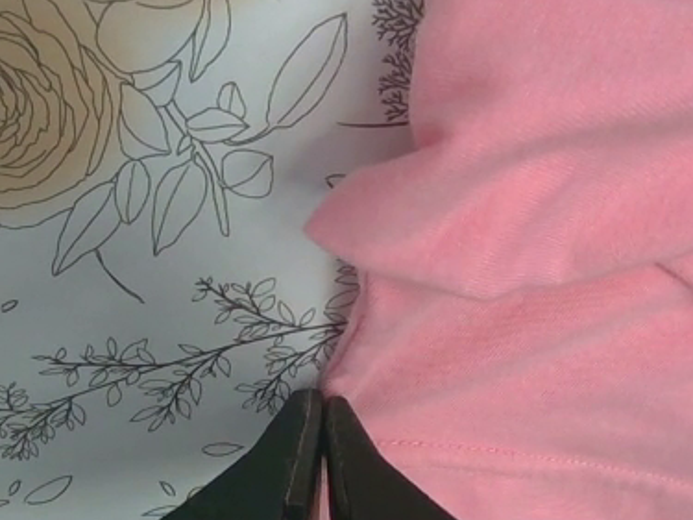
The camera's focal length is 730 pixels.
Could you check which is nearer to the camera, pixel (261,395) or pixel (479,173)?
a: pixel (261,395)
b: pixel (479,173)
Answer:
b
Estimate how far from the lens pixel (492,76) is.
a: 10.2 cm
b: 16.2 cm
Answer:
a
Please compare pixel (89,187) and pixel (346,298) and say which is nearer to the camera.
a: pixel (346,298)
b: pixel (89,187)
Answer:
b
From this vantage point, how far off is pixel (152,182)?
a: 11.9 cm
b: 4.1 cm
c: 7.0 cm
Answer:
a
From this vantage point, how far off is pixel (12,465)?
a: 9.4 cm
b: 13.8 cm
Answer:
b
